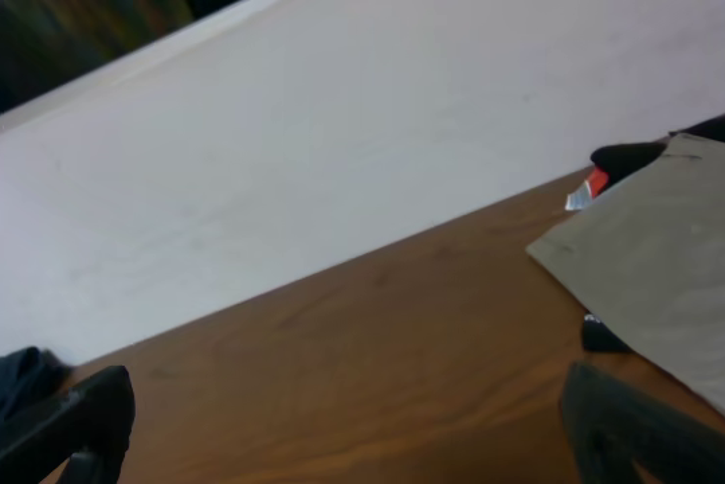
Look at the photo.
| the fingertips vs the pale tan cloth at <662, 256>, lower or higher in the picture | lower |
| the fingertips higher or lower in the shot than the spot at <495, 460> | higher |
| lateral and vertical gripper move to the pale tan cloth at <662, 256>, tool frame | right by 0.282 meters and down by 0.101 meters |
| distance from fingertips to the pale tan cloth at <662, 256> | 0.406 meters |
